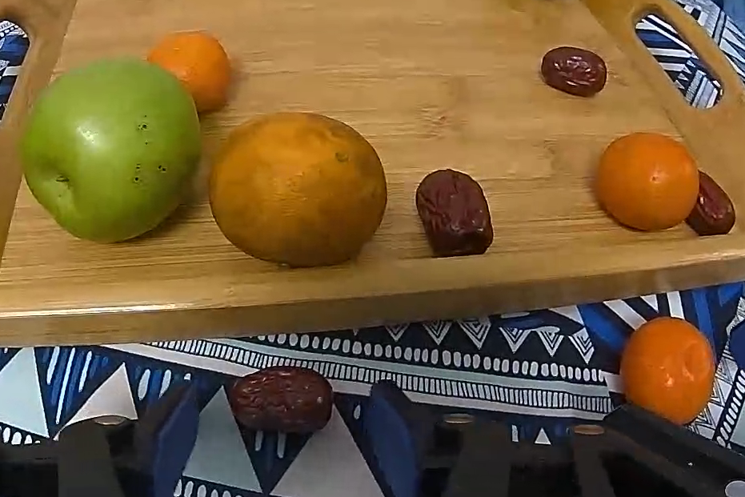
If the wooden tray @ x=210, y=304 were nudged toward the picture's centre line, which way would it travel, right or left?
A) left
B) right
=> B) right
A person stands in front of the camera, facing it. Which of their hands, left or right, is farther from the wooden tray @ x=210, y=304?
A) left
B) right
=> A) left
